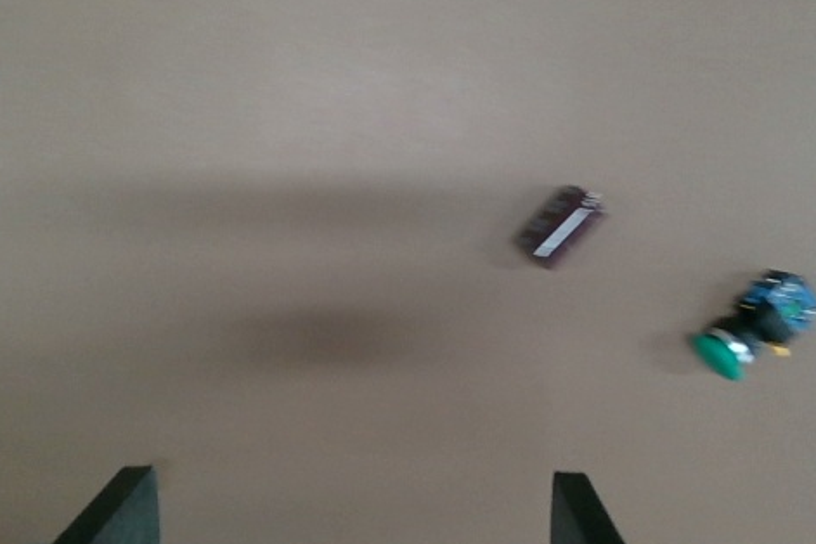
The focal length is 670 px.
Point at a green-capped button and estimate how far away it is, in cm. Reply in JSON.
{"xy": [747, 335], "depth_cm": 44.4}
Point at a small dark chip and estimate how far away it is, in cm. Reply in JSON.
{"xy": [560, 226], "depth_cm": 42.2}
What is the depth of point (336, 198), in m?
0.432
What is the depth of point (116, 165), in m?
0.419
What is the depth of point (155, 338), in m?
0.437
